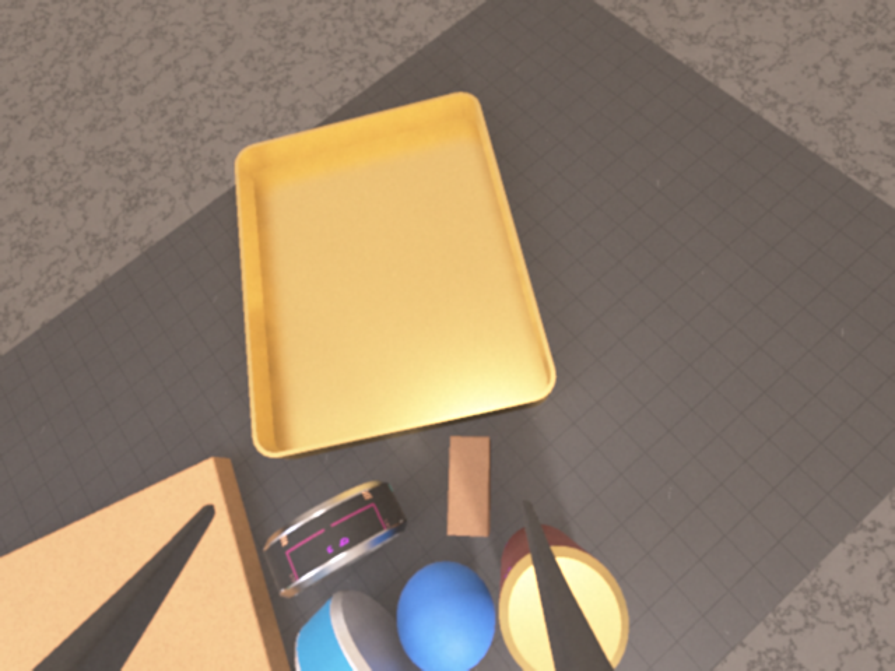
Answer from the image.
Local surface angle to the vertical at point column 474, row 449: 90 degrees
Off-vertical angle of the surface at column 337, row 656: 68 degrees
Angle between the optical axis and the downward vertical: 19 degrees
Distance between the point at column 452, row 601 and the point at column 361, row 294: 24 cm
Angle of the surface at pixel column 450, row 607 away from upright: 66 degrees
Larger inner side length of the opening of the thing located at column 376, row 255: 27 cm
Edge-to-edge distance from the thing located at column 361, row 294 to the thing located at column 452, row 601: 9 cm
